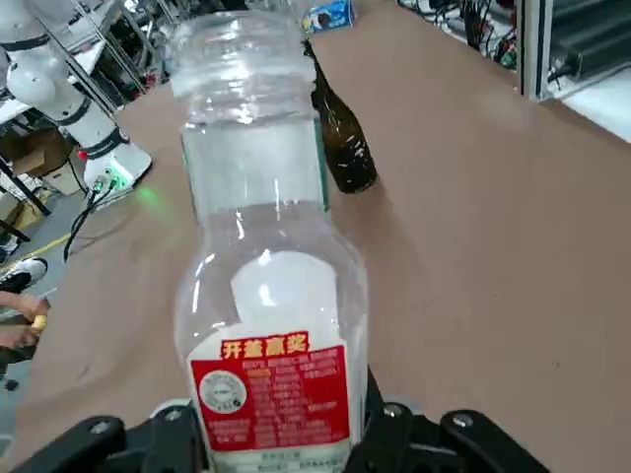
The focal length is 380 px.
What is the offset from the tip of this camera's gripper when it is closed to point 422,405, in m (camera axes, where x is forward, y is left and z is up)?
(0.322, -0.142, -0.156)

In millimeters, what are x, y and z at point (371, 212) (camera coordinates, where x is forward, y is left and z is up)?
(714, -102, 48)

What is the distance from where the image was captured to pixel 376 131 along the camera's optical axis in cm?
85.9

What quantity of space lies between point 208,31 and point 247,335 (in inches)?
3.16

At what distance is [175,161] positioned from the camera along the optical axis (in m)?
1.146

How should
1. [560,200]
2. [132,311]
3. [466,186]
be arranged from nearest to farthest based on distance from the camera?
[560,200] → [466,186] → [132,311]

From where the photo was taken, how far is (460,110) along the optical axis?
0.794m

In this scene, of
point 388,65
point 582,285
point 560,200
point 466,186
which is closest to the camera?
point 582,285

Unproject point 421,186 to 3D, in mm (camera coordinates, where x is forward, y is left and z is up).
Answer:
(706, -194, 95)

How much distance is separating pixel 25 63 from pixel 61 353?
26.13 inches

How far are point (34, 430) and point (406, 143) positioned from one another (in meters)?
0.901

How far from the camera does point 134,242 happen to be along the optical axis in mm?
952

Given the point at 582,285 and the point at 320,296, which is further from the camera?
the point at 582,285

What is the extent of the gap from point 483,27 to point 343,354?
3.554 ft

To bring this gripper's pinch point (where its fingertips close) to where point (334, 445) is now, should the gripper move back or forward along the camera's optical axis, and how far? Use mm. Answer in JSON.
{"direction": "back", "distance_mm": 49}

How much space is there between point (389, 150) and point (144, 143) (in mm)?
921

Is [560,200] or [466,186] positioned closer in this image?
[560,200]

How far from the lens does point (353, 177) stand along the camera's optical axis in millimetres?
733

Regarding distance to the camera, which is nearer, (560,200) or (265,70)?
(265,70)

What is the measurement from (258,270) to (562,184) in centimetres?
64.3

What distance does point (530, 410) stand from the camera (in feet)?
1.416

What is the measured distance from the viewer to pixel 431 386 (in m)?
0.487

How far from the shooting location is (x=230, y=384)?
0.330ft

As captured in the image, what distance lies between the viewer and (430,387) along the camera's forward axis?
1.597 feet

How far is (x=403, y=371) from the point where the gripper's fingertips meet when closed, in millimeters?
399

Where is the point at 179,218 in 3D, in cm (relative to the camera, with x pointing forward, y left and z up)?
(94.4, 33.9, 5.0)

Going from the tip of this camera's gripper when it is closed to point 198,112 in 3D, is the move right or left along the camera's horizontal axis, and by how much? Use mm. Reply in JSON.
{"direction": "left", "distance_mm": 23}
